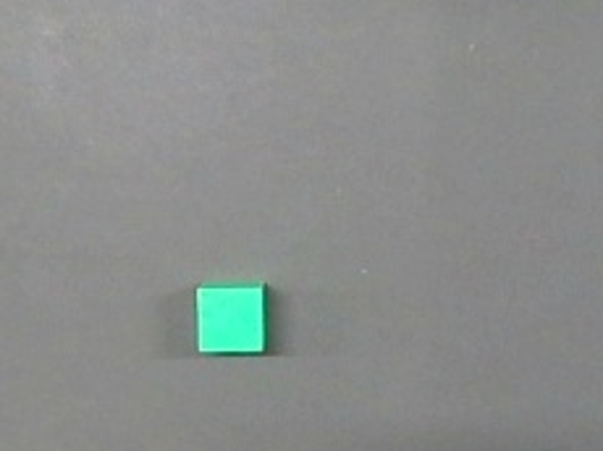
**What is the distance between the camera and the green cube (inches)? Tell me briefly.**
About 21.8 in from the camera.

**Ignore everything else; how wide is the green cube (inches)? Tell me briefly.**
I'd put it at 1.5 in.

